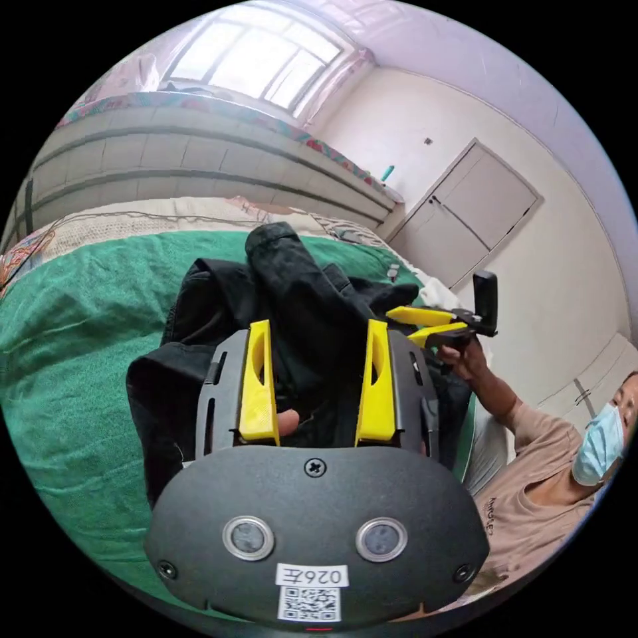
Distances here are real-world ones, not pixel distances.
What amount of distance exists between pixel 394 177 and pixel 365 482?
2.93 m

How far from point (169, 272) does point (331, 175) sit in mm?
1515

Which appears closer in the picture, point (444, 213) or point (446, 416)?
point (446, 416)

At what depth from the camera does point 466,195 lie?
4.844 ft

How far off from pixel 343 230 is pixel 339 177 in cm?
95.3

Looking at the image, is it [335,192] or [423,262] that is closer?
[335,192]

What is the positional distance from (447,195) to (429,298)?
2.01 meters

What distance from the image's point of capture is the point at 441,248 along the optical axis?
6.322 ft

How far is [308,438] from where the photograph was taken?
0.20 meters

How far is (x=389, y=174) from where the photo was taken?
6.071 ft

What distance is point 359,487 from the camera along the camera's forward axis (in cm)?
4.1

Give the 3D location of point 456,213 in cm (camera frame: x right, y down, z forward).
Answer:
(160.1, -132.7, 165.0)

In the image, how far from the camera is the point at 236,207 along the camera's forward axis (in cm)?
45.2

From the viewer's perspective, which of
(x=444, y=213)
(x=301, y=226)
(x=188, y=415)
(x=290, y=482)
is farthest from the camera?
(x=444, y=213)

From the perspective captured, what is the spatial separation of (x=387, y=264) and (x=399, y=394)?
2.559 feet

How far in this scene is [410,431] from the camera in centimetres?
6.1

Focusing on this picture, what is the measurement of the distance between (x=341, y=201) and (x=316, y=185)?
39.0cm

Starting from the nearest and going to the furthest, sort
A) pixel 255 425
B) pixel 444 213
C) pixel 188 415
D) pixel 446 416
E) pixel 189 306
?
1. pixel 255 425
2. pixel 188 415
3. pixel 189 306
4. pixel 446 416
5. pixel 444 213

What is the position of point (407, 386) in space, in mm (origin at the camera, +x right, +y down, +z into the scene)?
(38, 27, 77)

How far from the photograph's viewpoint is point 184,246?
25.4cm

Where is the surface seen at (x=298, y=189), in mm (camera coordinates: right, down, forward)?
(-173, -1013, 1176)

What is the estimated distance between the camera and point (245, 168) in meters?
0.82

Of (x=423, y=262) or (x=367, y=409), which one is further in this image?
(x=423, y=262)
